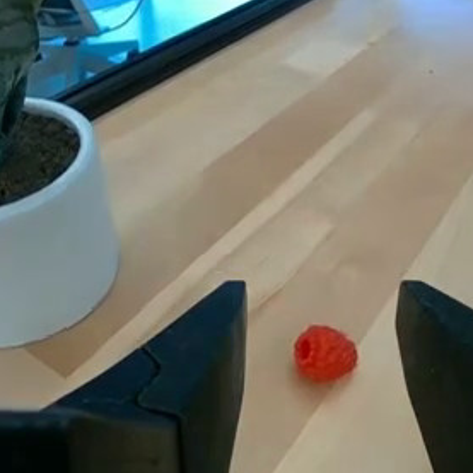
To group a napkin with the raspberry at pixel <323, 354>, which side of the photo, left or right, should it be placed on?
Right

Is a right pan the correct fix for the raspberry being off-centre?
Yes

Swinging the camera to the right, is the smooth white round pot at pixel <5, 267> lost from view earlier or later than the middle of the current shot?
Earlier

